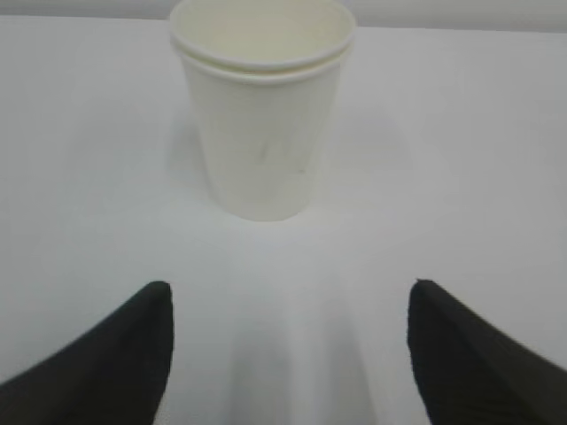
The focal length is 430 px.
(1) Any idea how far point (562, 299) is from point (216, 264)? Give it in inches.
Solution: 5.7 inches.
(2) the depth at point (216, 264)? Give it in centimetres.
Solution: 18.6 centimetres.
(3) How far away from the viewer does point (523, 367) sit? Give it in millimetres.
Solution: 76 millimetres.
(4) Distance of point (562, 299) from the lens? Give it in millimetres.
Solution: 183 millimetres.
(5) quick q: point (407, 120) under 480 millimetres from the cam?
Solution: Yes.
